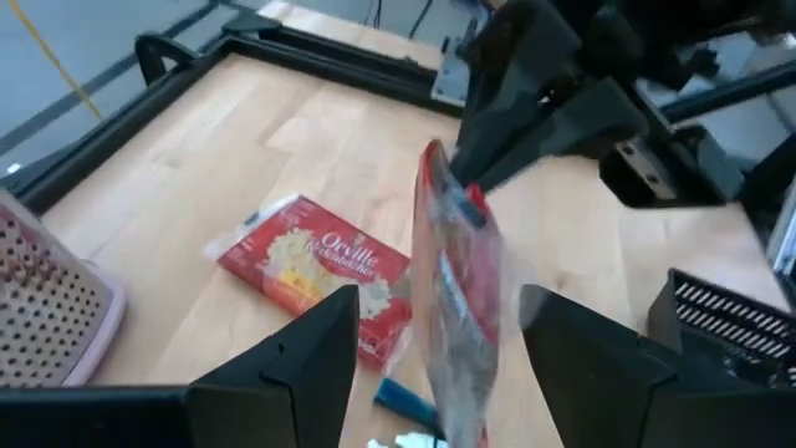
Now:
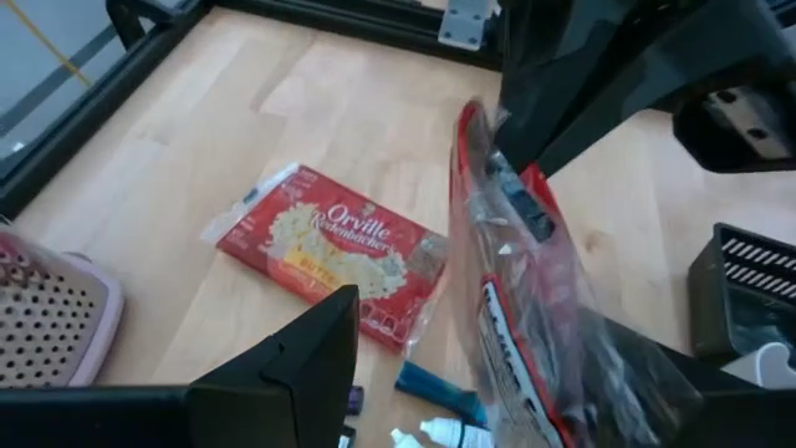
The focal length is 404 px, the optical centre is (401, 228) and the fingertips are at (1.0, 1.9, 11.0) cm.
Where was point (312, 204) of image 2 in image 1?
[308, 231]
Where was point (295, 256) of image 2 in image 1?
[289, 276]
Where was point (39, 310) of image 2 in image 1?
[54, 303]
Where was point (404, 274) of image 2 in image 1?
[389, 298]
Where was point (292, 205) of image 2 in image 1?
[290, 230]
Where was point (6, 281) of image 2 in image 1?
[33, 272]
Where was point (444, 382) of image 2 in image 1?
[422, 400]
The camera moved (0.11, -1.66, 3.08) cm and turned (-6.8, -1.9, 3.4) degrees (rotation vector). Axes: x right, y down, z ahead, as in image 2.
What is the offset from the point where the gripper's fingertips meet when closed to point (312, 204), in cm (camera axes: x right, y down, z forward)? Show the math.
In image 1: (308, 231)
Lens distortion: small
With the camera's turn undone = (308, 231) rotated by (6.8, 1.9, -3.4) degrees = (320, 188)
Disparity in y = 188 - 204 = -16 px
Pixels from centre = 188 - 228 = -40 px
Depth = (focal length × move down - pixels from centre × move ahead) / disparity = (404 × (-1.66) - (-40) × 3.08) / (-16) = (-670.64 - (-123.2)) / (-16) = -547.44 / (-16) = 34.2 cm
Right of the camera = (x - centre x) × depth / focal length = (312 - 401) × 34.2 / 404 = -7.5 cm
Down from the camera = (y - centre y) × depth / focal length = (204 - 228) × 34.2 / 404 = -2.0 cm
Offset = (right, down, depth) - fingertips = (-7.5, -2.0, 34.2) - (1.0, 1.9, 11.0) = (-8.5, -3.9, 23.2) cm
Between the fingers? no
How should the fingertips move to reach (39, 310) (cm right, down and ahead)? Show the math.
In image 1: (54, 303)
Lens distortion: small
With the camera's turn undone = (54, 303) rotated by (6.8, 1.9, -3.4) degrees = (86, 272)
Disparity in x = 86 - 39 = 47 px
Pixels from centre = 86 - 401 = -315 px
Depth = (focal length × move right - pixels from centre × move ahead) / disparity = (404 × 0.11 - (-315) × 3.08) / 47 = (44.44 - (-970.2)) / 47 = 1014.64 / 47 = 21.6 cm
Right of the camera ≈ -19.6 cm
Down from the camera ≈ 4.4 cm
Offset = (right, down, depth) - fingertips = (-19.6, 4.4, 21.6) - (1.0, 1.9, 11.0) = (-20.6, 2.5, 10.6) cm
Between the fingers? no
